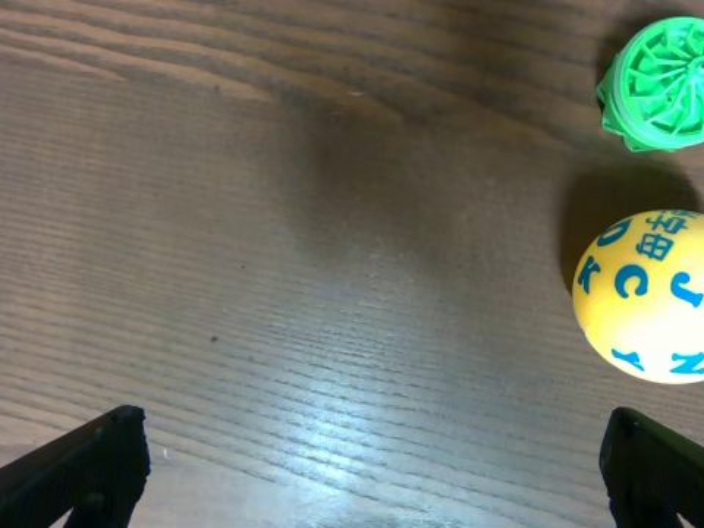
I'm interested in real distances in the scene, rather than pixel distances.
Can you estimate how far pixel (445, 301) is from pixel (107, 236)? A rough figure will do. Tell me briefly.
Measured point to point, pixel (107, 236) and pixel (445, 301) are 7in apart.
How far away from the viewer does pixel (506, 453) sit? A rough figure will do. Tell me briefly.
The distance between the lens and pixel (506, 453) is 9in.
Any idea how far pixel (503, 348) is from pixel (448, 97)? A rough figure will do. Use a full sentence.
The direct distance between pixel (503, 348) and pixel (448, 97) works out to 5in.
